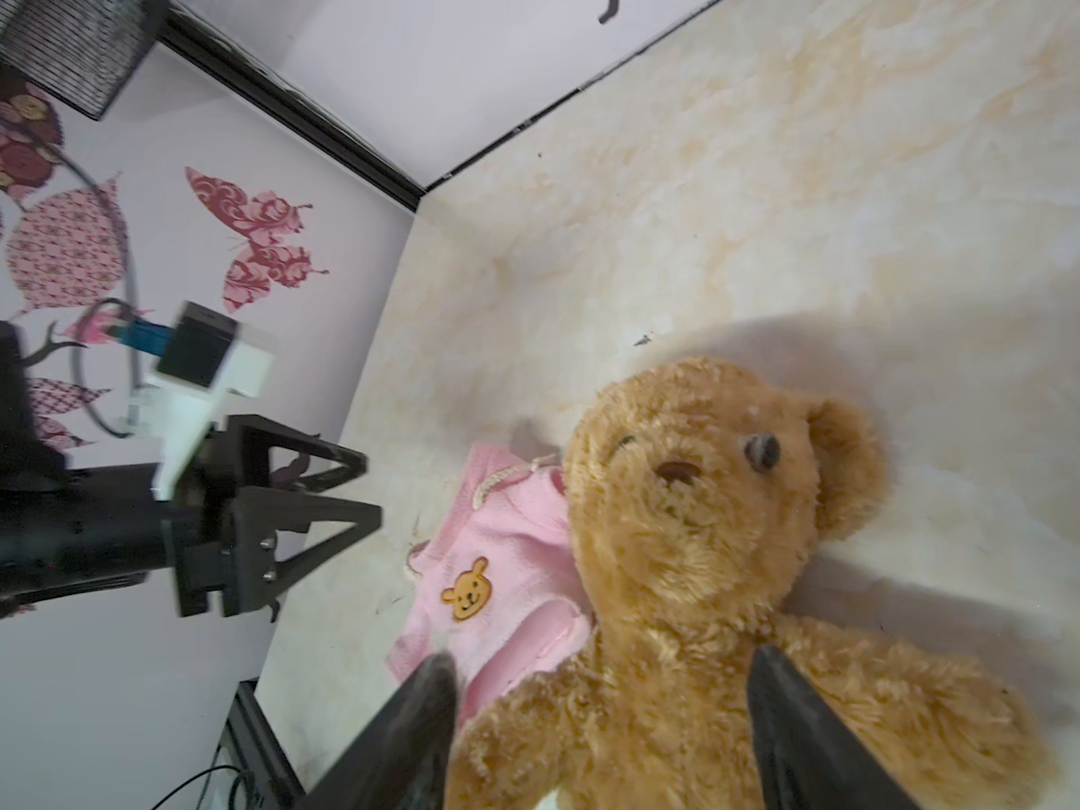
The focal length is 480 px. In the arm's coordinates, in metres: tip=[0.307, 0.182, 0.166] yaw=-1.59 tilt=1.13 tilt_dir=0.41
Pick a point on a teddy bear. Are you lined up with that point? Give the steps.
Teddy bear: pixel (719, 472)
Spot straight below the gripper: (841, 676)
Offset right in the image ≈ 0.001 m
Offset up in the image ≈ 0.059 m
Image right, in the arm's axes = (cos(yaw), sin(yaw)) = (cos(-1.59), sin(-1.59)) = (-0.019, -1.000)
Image up, in the arm's axes = (-sin(yaw), cos(yaw)) = (1.000, -0.019)
Move = offset right * image right + offset up * image up = 0.001 * (-0.019, -1.000) + 0.059 * (1.000, -0.019) = (0.059, -0.002) m
Target = tip + move = (0.307, 0.182) + (0.059, -0.002) = (0.366, 0.180) m
Distance to move = sqrt(0.059^2 + (-0.002)^2) = 0.059 m
Lined up (within 0.02 m)? 0.059 >= 0.02, so no
